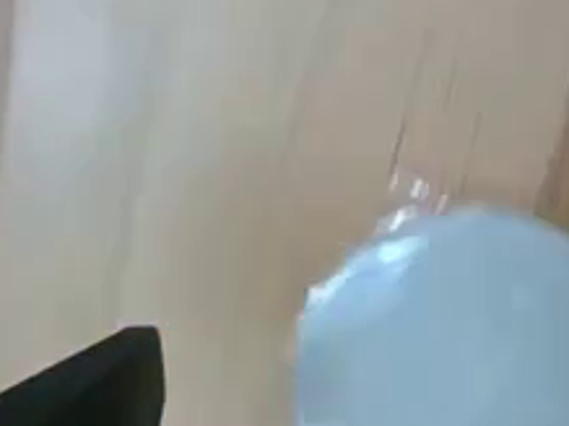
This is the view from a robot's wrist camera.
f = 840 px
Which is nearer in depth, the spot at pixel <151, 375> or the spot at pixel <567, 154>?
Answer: The spot at pixel <151, 375>
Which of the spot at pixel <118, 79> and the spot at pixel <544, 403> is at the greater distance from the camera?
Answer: The spot at pixel <118, 79>
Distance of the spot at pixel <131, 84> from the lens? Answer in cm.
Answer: 16.9 cm
